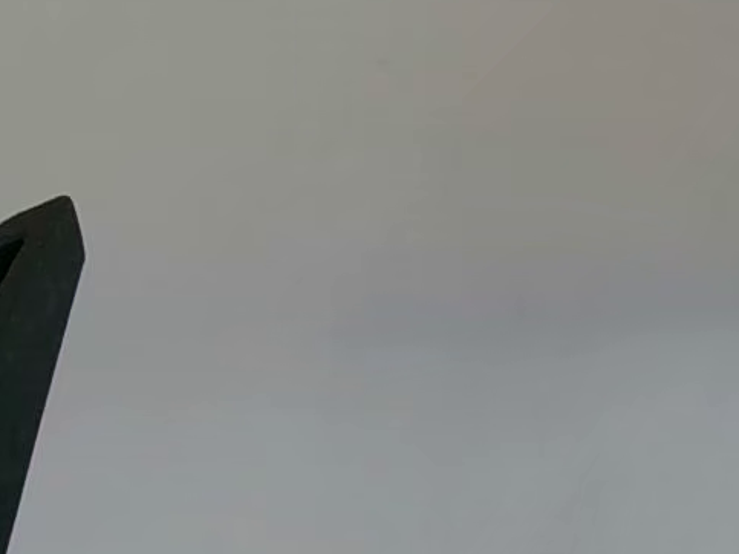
distance from camera to point (721, 343)?
a. 22 cm
b. 36 cm
c. 14 cm
b.
Which one's nearer, point (681, 320) or point (531, 133)?
a. point (531, 133)
b. point (681, 320)
b.
How far is point (185, 106) to point (721, 343)?
a. 12 cm
b. 6 cm
c. 26 cm
d. 55 cm
c.
How far does point (617, 117) sit from point (681, 320)?
a. 13 cm
b. 6 cm
c. 9 cm
a.
Is point (442, 170) more distant from the camera than 20 cm?
a. No
b. Yes
b.
Which one's further back, point (216, 444) or point (617, 117)?
a. point (617, 117)
b. point (216, 444)
a.
